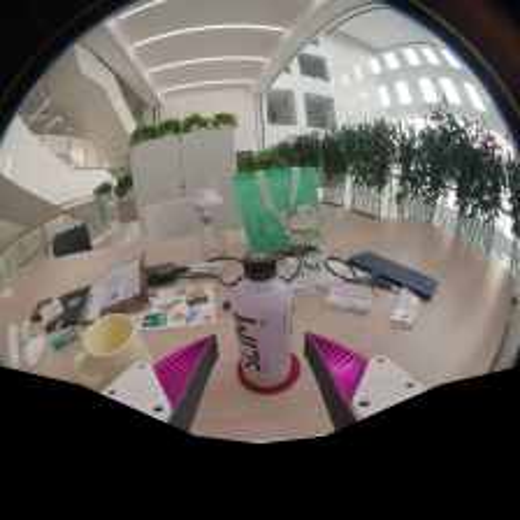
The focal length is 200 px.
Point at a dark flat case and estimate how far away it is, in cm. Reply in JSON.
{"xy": [391, 272], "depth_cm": 45.0}
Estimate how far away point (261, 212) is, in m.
0.60
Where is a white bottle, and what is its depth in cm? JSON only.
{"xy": [263, 333], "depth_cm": 18.2}
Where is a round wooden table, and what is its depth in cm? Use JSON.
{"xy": [395, 349], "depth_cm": 24.7}
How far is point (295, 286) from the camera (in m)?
0.44
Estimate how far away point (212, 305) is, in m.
0.40
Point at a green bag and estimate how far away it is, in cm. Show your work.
Location: (279, 205)
Edges: (241, 215), (319, 206)
Apparent size = √((319 − 241)² + (215 − 206)²) = 79 px
Real size ≈ 24.1 cm
Distance from the camera = focal length × real size / apparent size = 200 × 24.1 / 79 = 61.0 cm
